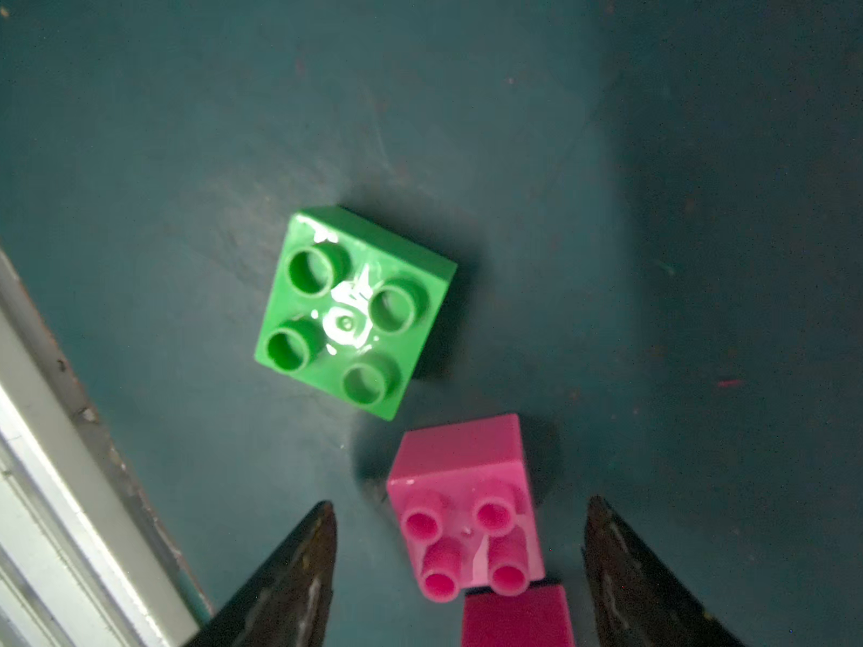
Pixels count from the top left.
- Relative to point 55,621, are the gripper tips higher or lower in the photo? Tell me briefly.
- In the photo, the gripper tips appear higher than point 55,621.
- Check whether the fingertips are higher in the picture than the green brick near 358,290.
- No.
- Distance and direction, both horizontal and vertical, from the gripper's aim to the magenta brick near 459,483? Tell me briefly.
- About 1 millimetre to the left and 22 millimetres up.
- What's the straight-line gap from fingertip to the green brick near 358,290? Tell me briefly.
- That's about 65 millimetres.
